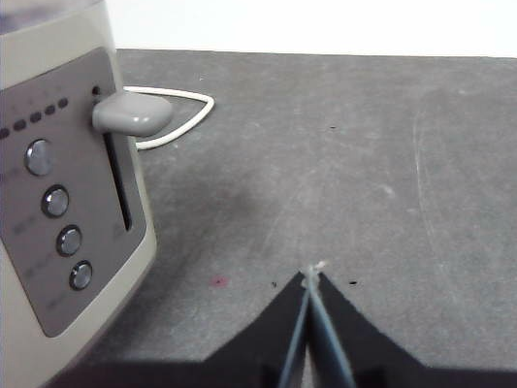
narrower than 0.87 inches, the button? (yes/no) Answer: yes
